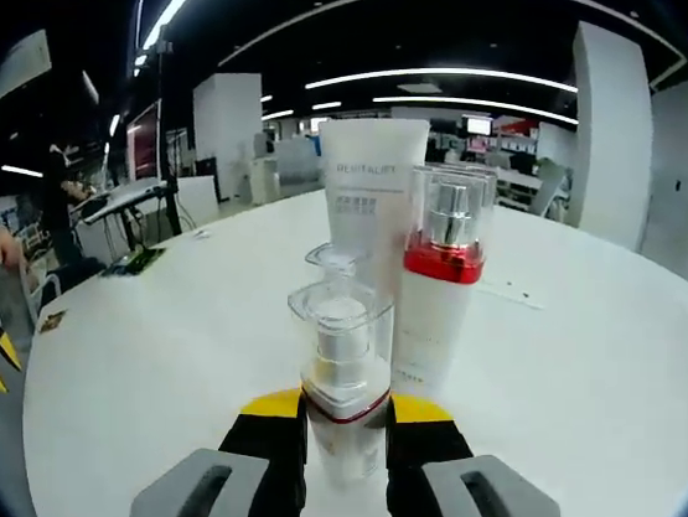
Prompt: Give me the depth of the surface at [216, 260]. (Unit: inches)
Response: 16.7 inches

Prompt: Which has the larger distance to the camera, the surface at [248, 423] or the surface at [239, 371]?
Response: The surface at [239, 371]

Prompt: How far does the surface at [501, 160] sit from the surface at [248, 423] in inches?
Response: 162.3 inches

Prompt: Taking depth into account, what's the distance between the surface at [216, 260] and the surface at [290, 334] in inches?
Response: 9.8 inches

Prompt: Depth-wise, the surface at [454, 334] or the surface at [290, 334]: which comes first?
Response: The surface at [454, 334]

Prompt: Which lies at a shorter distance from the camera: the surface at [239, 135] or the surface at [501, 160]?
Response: The surface at [501, 160]

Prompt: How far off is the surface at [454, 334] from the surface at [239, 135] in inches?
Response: 194.9 inches

